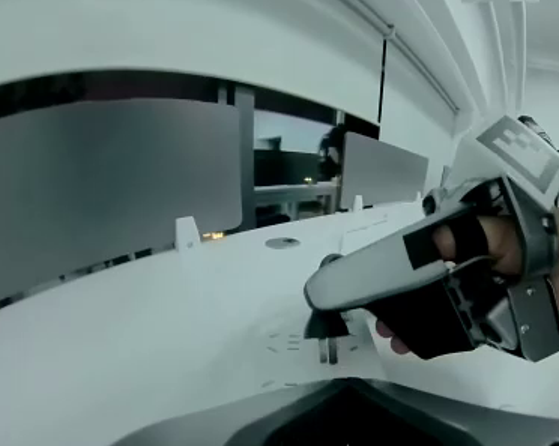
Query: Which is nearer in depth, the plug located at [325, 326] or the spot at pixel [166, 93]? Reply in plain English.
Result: In the depth comparison of the plug located at [325, 326] and the spot at pixel [166, 93], the closer one is the plug located at [325, 326].
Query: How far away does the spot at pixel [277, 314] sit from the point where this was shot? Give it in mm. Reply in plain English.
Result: Relative to the camera, the spot at pixel [277, 314] sits at a depth of 226 millimeters.
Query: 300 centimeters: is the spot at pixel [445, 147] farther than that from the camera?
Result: No
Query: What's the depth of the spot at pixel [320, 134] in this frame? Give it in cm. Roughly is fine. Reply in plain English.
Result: From the viewpoint of this photo, the spot at pixel [320, 134] is 102 centimeters away.
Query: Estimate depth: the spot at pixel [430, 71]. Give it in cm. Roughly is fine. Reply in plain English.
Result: From the viewpoint of this photo, the spot at pixel [430, 71] is 145 centimeters away.
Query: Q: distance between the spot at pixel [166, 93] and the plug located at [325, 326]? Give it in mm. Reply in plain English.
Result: In the real scene, the spot at pixel [166, 93] and the plug located at [325, 326] are separated by 822 millimeters, point to point.
